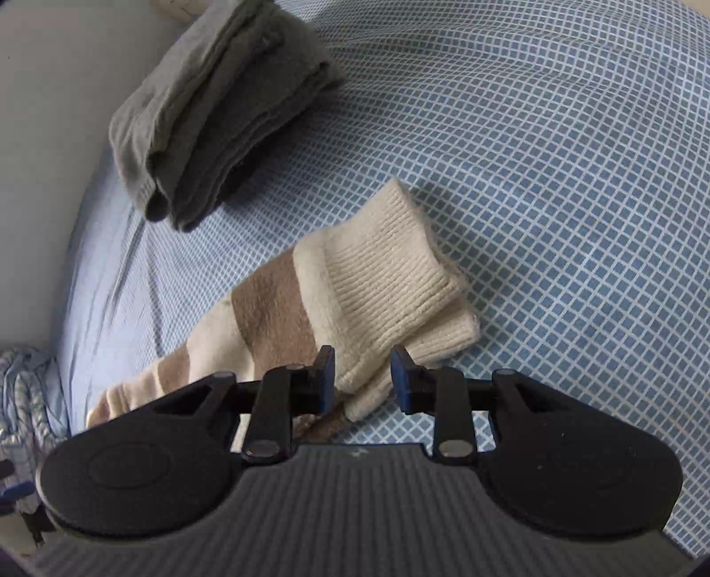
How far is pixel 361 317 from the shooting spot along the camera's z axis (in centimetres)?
15.6

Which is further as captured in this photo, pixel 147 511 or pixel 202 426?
pixel 202 426

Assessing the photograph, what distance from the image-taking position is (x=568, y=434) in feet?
0.180

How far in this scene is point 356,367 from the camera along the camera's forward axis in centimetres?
15.4

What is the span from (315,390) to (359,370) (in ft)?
0.195

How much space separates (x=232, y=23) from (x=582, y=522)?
0.909ft

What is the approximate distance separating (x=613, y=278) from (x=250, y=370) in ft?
0.681

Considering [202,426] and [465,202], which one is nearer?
[202,426]

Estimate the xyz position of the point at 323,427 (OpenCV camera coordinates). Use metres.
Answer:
(-0.022, 0.076, 0.172)

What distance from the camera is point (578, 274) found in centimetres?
12.8

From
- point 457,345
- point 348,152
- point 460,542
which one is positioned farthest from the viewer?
point 348,152

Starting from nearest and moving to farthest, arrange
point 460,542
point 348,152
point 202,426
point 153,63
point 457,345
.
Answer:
point 460,542 < point 202,426 < point 457,345 < point 348,152 < point 153,63

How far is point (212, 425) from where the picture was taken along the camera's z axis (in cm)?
6.9

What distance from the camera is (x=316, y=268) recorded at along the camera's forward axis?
0.169m

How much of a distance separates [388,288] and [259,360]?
0.316ft

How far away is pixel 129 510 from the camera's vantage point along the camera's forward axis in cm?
3.5

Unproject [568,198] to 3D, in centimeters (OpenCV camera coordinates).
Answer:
(10.1, -4.6, 13.5)

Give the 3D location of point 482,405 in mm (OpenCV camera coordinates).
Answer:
(37, 35, 93)

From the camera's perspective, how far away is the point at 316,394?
9.5cm

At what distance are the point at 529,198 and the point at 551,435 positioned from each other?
0.411ft

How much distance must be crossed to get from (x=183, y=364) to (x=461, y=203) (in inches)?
8.45

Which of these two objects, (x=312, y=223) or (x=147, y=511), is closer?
(x=147, y=511)

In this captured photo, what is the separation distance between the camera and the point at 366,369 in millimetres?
154
